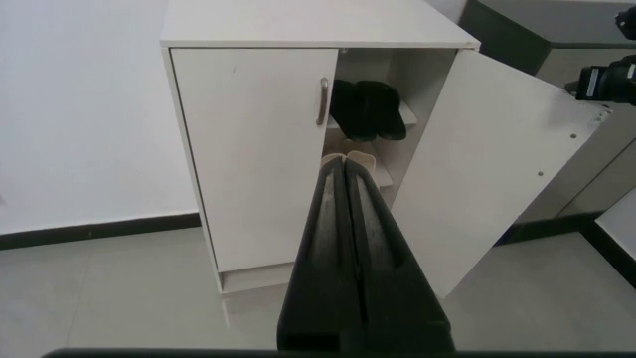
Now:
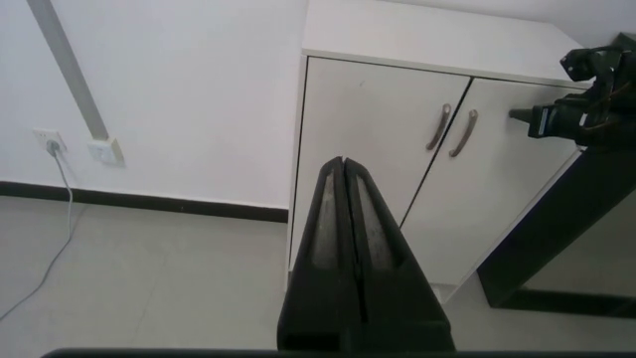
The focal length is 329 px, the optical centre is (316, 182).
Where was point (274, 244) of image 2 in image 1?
[202, 250]
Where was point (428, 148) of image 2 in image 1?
[318, 123]
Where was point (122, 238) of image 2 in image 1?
[21, 282]
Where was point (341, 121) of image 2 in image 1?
[225, 111]
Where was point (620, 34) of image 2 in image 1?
[470, 1]
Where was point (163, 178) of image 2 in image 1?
[59, 206]
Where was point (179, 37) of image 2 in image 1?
[32, 44]
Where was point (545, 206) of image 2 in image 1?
hidden
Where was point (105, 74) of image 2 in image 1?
out of view
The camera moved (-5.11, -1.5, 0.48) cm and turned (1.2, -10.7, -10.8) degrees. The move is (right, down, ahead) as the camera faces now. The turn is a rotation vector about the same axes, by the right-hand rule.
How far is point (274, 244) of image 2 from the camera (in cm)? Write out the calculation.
Match in image 1: (202, 250)
Lens distortion: small
With the camera's turn undone = (202, 250) rotated by (-1.2, 10.7, 10.8) degrees = (256, 238)
Parallax in x = 256 - 274 = -18 px
Pixels from centre = 256 - 316 = -60 px
Depth = (focal length · move right - pixels from centre · move ahead) / parallax = (329 · (-5.11) - (-60) · 0.48) / (-18) = (-1681.19 - (-28.8)) / (-18) = -1652.39 / (-18) = 91.8 cm
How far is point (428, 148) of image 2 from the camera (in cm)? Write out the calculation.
Match in image 1: (318, 123)
Lens distortion: small
With the camera's turn undone = (318, 123) rotated by (-1.2, 10.7, 10.8) degrees = (390, 136)
Parallax in x = 390 - 428 = -38 px
Pixels from centre = 390 - 316 = 74 px
Depth = (focal length · move right - pixels from centre · move ahead) / parallax = (329 · (-5.11) - 74 · 0.48) / (-38) = (-1681.19 - 35.52) / (-38) = -1716.71 / (-38) = 45.2 cm
